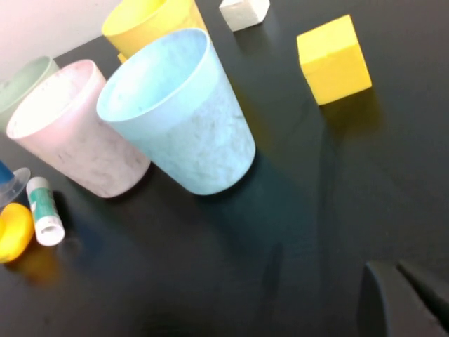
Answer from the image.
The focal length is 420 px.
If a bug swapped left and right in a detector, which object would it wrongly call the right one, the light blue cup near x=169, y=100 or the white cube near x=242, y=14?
the light blue cup
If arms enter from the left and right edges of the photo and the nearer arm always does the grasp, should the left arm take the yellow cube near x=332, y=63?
no
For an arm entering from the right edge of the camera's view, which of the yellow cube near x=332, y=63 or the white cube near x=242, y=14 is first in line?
the yellow cube
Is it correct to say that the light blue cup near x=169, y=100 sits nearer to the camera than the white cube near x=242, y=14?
yes
